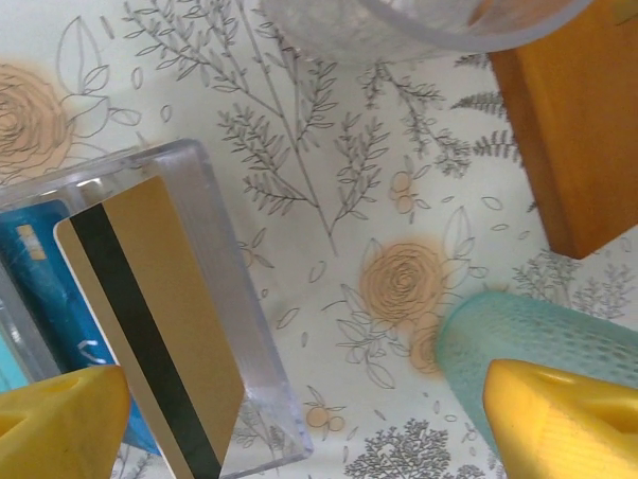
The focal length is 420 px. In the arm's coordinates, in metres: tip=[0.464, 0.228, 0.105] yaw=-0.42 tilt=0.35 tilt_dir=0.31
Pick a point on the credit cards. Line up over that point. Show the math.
Credit cards: at (34, 278)
Where the gripper would land: (250, 267)
Error right in the picture ~ -0.069 m
Error up in the picture ~ 0.015 m (measured parallel to the ground, though from here the point appears below the landing spot)
Picture right, in the arm's axes = (cos(yaw), sin(yaw)) = (cos(-0.42), sin(-0.42)) = (0.913, -0.408)
Picture up, in the arm's axes = (-sin(yaw), cos(yaw)) = (0.408, 0.913)
Move = error right * picture right + error up * picture up = -0.069 * (0.913, -0.408) + 0.015 * (0.408, 0.913) = (-0.057, 0.042) m
New position = tip + move = (0.464, 0.228) + (-0.057, 0.042) = (0.407, 0.270) m
Distance to move = sqrt((-0.057)**2 + 0.042**2) = 0.071 m
Lined up before the move (within 0.02 m)? 0.071 >= 0.02, so no
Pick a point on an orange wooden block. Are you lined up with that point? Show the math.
Orange wooden block: at (585, 129)
Where the gripper would land: (250, 267)
Error right in the picture ~ 0.147 m
Error up in the picture ~ 0.056 m
Picture right, in the arm's axes = (cos(yaw), sin(yaw)) = (cos(-0.42), sin(-0.42)) = (0.913, -0.408)
Picture up, in the arm's axes = (-sin(yaw), cos(yaw)) = (0.408, 0.913)
Move = error right * picture right + error up * picture up = 0.147 * (0.913, -0.408) + 0.056 * (0.408, 0.913) = (0.157, -0.009) m
New position = tip + move = (0.464, 0.228) + (0.157, -0.009) = (0.621, 0.219) m
Distance to move = sqrt(0.157**2 + (-0.009)**2) = 0.157 m
Lined up (within 0.02 m)? 0.157 >= 0.02, so no
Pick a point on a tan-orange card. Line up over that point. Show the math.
Tan-orange card: at (160, 319)
Where the gripper would land: (250, 267)
Error right in the picture ~ -0.033 m
Error up in the picture ~ 0.005 m (measured parallel to the ground, though from here the point appears below the landing spot)
Picture right, in the arm's axes = (cos(yaw), sin(yaw)) = (cos(-0.42), sin(-0.42)) = (0.913, -0.408)
Picture up, in the arm's axes = (-sin(yaw), cos(yaw)) = (0.408, 0.913)
Move = error right * picture right + error up * picture up = -0.033 * (0.913, -0.408) + 0.005 * (0.408, 0.913) = (-0.028, 0.018) m
New position = tip + move = (0.464, 0.228) + (-0.028, 0.018) = (0.436, 0.246) m
Distance to move = sqrt((-0.028)**2 + 0.018**2) = 0.033 m
Lined up before the move (within 0.02 m)? 0.033 >= 0.02, so no
